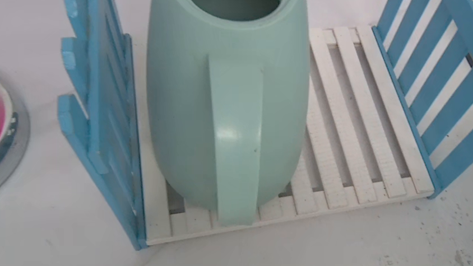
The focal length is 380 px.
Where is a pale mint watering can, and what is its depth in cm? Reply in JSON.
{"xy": [227, 29], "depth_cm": 19.3}
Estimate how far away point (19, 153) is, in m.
0.324
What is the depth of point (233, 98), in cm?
19.4
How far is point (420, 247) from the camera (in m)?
0.365
